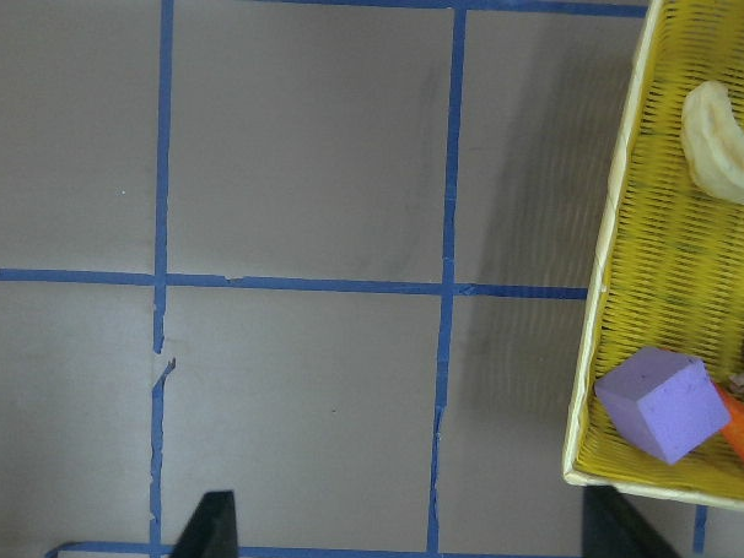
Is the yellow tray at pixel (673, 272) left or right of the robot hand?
right

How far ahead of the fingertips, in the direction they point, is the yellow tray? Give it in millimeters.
330 mm

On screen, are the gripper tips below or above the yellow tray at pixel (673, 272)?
below

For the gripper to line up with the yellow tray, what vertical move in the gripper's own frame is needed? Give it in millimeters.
44 mm up

